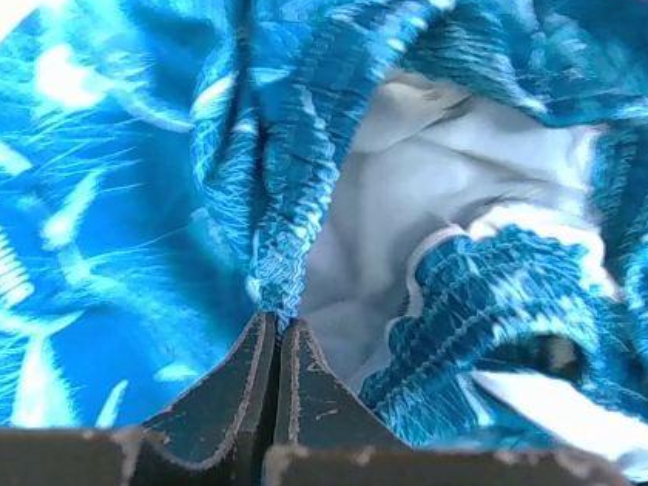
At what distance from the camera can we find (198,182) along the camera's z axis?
188mm

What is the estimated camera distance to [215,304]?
0.21 meters

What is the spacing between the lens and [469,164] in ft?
0.75

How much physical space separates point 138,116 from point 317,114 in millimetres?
61

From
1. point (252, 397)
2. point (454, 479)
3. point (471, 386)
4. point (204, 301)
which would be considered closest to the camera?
point (454, 479)

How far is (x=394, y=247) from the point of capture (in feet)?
0.73

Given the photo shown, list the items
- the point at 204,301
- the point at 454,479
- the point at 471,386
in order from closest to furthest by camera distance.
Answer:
the point at 454,479
the point at 471,386
the point at 204,301

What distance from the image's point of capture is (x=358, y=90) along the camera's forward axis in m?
0.18

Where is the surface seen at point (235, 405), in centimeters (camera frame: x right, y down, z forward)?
(-1.3, 2.4, 8.9)

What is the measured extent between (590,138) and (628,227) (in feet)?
0.12

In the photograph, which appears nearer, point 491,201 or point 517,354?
point 517,354

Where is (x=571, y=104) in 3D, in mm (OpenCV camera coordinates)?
(87, -49, 215)

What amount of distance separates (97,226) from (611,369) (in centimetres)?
18.4

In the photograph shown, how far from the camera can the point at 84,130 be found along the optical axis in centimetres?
19.5

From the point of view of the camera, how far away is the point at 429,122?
0.23m

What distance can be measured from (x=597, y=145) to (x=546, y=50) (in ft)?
0.13

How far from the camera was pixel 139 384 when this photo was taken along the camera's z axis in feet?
0.73

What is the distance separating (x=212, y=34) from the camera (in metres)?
0.19

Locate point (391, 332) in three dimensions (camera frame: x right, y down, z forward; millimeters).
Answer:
(24, 32, 216)

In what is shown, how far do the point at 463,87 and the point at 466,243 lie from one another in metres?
0.06

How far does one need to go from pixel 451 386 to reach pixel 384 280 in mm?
49

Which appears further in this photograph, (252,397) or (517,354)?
(517,354)

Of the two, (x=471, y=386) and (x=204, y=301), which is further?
(x=204, y=301)
